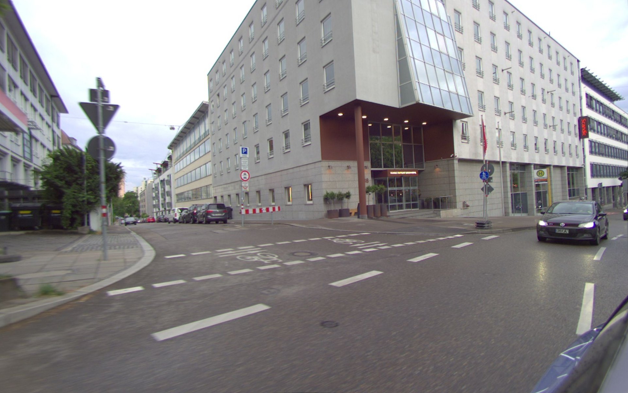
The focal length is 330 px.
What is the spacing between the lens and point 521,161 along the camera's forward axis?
3331 centimetres

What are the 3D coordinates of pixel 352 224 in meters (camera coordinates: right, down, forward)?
(1.90, 1.33, 16.06)

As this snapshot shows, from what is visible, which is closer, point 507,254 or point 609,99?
point 507,254

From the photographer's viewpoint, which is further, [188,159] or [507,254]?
[188,159]

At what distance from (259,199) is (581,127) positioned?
46155mm

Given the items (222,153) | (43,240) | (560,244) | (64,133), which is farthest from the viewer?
(64,133)

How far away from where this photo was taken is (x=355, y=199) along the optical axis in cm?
2230

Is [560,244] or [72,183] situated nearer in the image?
[560,244]

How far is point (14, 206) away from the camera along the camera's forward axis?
55.8 feet

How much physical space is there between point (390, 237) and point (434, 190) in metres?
16.5

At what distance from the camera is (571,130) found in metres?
43.4

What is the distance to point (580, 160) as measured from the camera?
45.2 meters

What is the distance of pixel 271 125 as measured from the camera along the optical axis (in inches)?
1082

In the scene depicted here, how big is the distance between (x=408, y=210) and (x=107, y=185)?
1905 cm

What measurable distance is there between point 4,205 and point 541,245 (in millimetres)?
25633

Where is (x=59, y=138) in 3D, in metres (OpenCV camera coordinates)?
(-38.91, -8.45, 49.04)

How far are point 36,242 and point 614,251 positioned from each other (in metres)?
19.1

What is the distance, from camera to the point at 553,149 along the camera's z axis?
1505 inches

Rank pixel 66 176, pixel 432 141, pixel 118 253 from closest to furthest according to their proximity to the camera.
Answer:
pixel 118 253 < pixel 66 176 < pixel 432 141

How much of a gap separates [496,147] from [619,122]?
56.5 metres

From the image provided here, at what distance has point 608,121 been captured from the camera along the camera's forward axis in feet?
189

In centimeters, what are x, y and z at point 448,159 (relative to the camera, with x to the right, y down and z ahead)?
(1021, -272, 2471)

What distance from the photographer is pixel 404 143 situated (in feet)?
93.0
